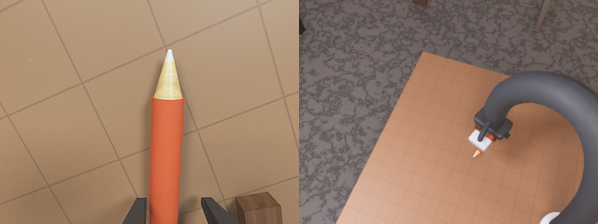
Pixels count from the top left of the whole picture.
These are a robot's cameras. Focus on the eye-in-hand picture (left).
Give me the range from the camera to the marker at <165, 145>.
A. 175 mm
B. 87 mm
B

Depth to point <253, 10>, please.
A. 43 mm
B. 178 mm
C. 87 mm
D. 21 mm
C

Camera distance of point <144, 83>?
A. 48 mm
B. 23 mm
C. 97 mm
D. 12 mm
C

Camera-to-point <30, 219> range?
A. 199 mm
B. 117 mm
B

